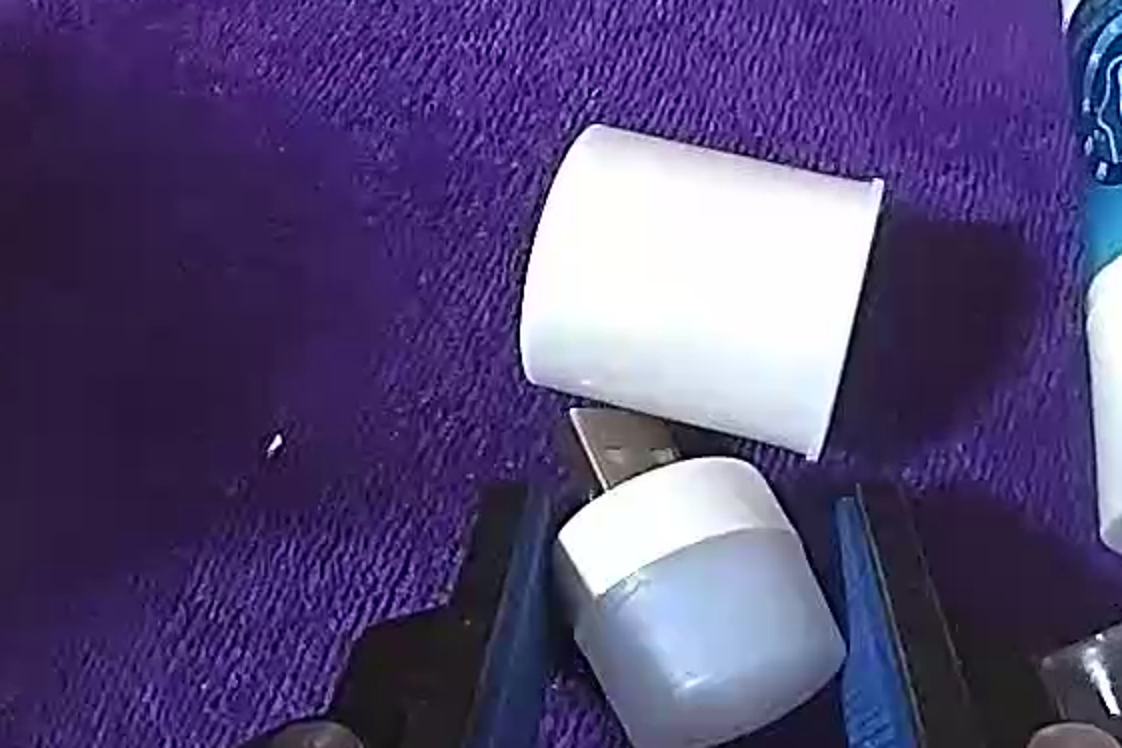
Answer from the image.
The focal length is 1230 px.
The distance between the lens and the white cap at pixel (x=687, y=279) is 4 in.
